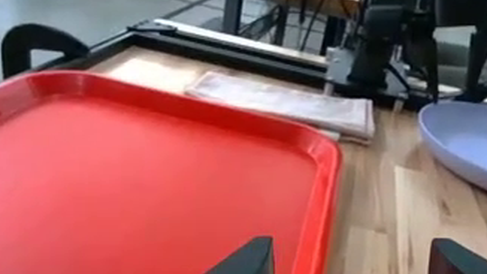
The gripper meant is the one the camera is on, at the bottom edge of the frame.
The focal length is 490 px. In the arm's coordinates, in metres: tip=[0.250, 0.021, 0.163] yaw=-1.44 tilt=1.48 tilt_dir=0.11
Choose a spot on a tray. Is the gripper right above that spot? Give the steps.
Tray: pixel (59, 199)
Spot straight below the gripper: below the picture
Gap right in the picture ≈ -0.191 m
Gap up in the picture ≈ 0.251 m
Picture right, in the arm's axes = (cos(yaw), sin(yaw)) = (cos(-1.44), sin(-1.44)) = (0.130, -0.991)
Picture up, in the arm's axes = (-sin(yaw), cos(yaw)) = (0.991, 0.130)
Move = gap right × picture right + gap up × picture up = -0.191 × (0.130, -0.991) + 0.251 × (0.991, 0.130) = (0.224, 0.222) m
Goal = tip + move = (0.250, 0.021) + (0.224, 0.222) = (0.474, 0.243) m
Length of the move = √(0.224² + 0.222²) = 0.315 m
Lined up (within 0.02 m)? 0.315 ≥ 0.02, so no
